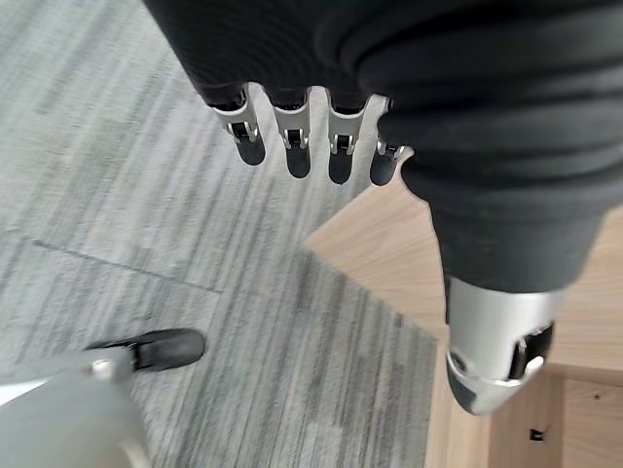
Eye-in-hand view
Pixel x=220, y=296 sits 58.0cm from the camera.
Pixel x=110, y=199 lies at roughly 55.4cm from the camera.
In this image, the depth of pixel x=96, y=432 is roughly 22.9cm.
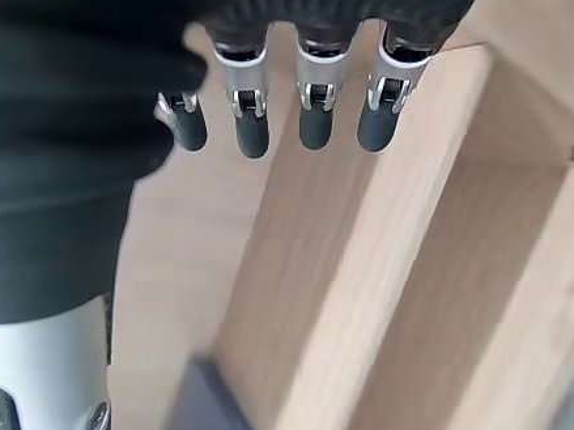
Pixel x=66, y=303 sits 6.7cm from the camera.
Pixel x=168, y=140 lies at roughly 6.9cm from the camera.
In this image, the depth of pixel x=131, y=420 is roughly 63.9cm.
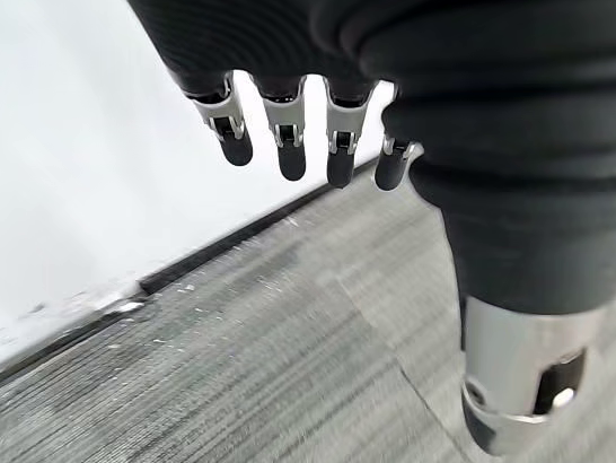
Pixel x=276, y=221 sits 65.9cm from the camera.
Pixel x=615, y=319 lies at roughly 70.4cm from the camera.
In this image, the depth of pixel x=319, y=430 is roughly 53.4cm.
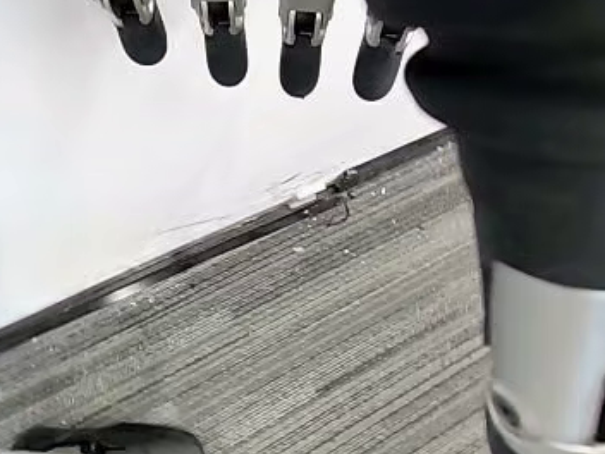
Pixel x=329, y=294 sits 63.6cm from the camera.
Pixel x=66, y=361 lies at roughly 54.9cm from the camera.
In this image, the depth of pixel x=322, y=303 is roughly 63.2cm.
